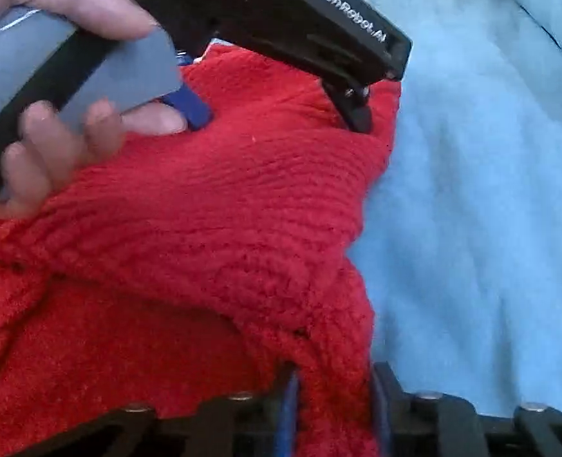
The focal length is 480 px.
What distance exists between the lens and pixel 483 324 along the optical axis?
0.525 ft

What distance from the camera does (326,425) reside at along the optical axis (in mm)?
120

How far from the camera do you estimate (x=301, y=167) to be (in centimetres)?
19.1

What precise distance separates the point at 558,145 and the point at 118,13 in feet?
0.800

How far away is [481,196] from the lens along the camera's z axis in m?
0.217

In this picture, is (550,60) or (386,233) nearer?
(386,233)

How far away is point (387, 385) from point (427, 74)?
11.39 inches

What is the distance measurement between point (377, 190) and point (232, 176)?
0.074m

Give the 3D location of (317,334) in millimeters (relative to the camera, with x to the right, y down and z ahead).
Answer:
(10, 31, 138)

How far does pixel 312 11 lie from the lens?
137 millimetres

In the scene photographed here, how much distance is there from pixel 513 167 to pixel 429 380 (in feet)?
0.470

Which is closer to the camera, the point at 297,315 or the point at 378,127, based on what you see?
the point at 297,315

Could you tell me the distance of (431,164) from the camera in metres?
0.241

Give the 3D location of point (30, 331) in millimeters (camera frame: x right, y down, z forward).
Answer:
(-97, 36, 162)

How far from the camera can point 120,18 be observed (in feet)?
0.439

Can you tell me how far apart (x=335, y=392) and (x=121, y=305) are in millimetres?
87

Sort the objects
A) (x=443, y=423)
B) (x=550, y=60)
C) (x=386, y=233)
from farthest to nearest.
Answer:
1. (x=550, y=60)
2. (x=386, y=233)
3. (x=443, y=423)

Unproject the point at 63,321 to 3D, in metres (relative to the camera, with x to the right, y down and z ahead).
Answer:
(-0.082, 0.033, 0.164)

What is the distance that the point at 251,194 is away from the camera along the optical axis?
180 millimetres

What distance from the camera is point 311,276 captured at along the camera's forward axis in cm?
15.5

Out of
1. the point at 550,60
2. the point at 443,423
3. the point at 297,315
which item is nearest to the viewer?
the point at 443,423

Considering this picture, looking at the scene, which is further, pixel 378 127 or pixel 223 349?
pixel 378 127
